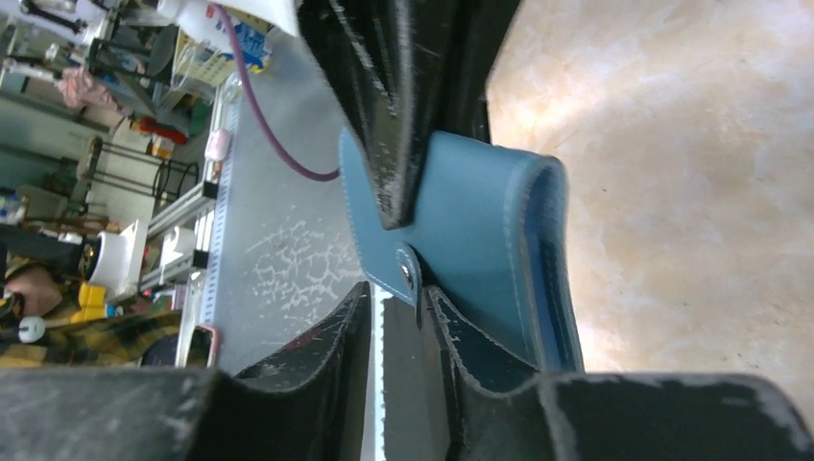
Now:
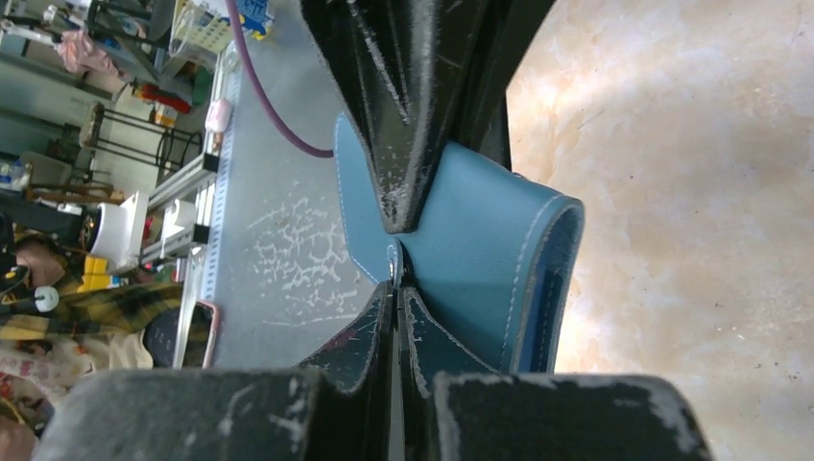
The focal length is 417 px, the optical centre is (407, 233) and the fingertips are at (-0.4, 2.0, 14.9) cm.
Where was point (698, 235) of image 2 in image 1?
[665, 241]
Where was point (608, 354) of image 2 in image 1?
[592, 355]
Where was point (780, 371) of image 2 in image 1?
[743, 361]
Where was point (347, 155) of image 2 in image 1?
[349, 168]
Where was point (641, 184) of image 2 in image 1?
[613, 197]
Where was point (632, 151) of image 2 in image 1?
[603, 166]
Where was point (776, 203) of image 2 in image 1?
[731, 209]
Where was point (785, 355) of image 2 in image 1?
[747, 347]
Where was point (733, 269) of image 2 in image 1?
[698, 271]
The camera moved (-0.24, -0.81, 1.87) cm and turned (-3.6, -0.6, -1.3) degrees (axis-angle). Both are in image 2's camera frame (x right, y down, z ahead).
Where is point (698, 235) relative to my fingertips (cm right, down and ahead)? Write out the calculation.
Match in image 1: (665, 241)
Lens distortion: small
Without the rotation = (665, 241) rotated by (3.6, 0.6, 1.3) degrees = (671, 221)
Shift in x = 671 - 698 = -27 px
Pixels from centre = 671 - 407 = 264 px
Depth = (focal length * move right - pixels from centre * move ahead) / shift = (417 * (-0.24) - 264 * 1.87) / (-27) = (-100.08 - 493.68) / (-27) = -593.76 / (-27) = 22.0 cm
Right of the camera: about 15.6 cm
Down from the camera: about 0.1 cm
Offset = (right, down, depth) - fingertips = (15.6, 0.1, 22.0) - (-0.4, 2.0, 14.9) = (16.0, -1.9, 7.1) cm
Is that point where the fingertips would close? no
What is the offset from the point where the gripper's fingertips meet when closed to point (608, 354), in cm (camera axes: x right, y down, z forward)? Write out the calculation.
Match in image 1: (592, 355)
Lens distortion: small
Without the rotation = (592, 355) rotated by (3.6, 0.6, 1.3) degrees = (592, 332)
Shift in y = 332 - 354 = -22 px
Pixels from centre = 332 - 233 = 99 px
Depth = (focal length * move down - pixels from centre * move ahead) / shift = (417 * (-0.81) - 99 * 1.87) / (-22) = (-337.77 - 185.13) / (-22) = -522.9 / (-22) = 23.8 cm
Right of the camera: about 11.6 cm
Down from the camera: about 7.0 cm
Offset = (right, down, depth) - fingertips = (11.6, 7.0, 23.8) - (-0.4, 2.0, 14.9) = (12.0, 5.0, 8.9) cm
Is that point where the fingertips would close? no
